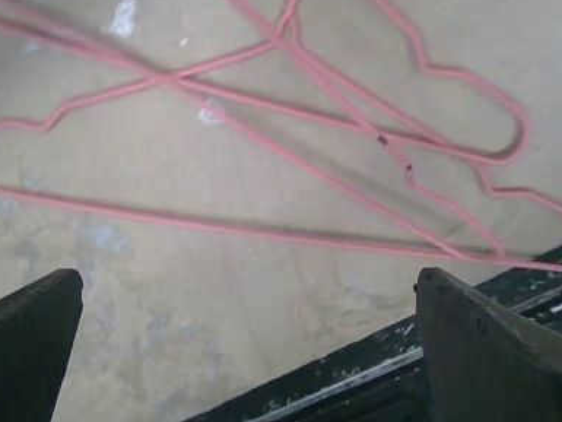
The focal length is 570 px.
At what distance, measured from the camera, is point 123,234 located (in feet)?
1.17

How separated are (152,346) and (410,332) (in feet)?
0.58

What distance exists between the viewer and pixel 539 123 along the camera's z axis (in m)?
0.32

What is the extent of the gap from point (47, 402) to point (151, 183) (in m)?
0.23

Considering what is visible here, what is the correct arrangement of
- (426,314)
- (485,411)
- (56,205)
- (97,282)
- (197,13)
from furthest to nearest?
(97,282) → (56,205) → (197,13) → (426,314) → (485,411)

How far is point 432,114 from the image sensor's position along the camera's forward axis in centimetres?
31.9

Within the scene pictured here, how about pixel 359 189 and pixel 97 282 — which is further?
pixel 97 282

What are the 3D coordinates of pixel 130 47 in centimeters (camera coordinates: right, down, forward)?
(-8.3, -9.0, 30.9)

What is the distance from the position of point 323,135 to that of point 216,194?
0.07m

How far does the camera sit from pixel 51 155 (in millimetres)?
337

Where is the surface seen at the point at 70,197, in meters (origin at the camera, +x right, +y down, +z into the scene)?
(-0.130, -0.008, 0.349)

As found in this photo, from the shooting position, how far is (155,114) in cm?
32.5

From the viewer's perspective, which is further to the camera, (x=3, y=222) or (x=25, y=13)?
(x=3, y=222)

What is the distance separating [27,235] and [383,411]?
0.27 meters

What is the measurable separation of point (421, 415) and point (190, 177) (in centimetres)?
23.0

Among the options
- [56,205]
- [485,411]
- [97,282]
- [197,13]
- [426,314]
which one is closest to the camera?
[485,411]

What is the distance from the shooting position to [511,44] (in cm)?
30.1

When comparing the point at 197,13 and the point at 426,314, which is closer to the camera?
the point at 426,314

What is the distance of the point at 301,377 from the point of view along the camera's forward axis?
15.83 inches

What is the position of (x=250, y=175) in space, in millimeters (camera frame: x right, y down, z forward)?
(-18, -21, 338)

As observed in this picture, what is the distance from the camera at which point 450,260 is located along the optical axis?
14.11 inches

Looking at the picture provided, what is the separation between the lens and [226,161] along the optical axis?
33.5 cm

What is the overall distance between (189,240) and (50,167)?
0.10 meters
